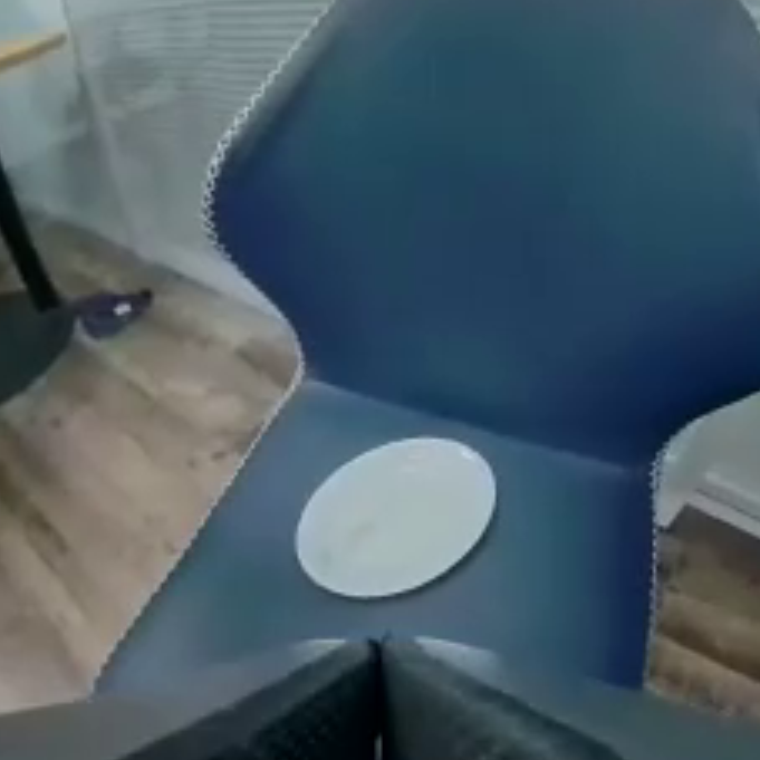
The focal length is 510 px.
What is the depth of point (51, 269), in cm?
160.3
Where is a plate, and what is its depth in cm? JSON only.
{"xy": [396, 520], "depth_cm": 42.9}
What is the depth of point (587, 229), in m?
0.342
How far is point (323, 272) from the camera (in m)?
0.435
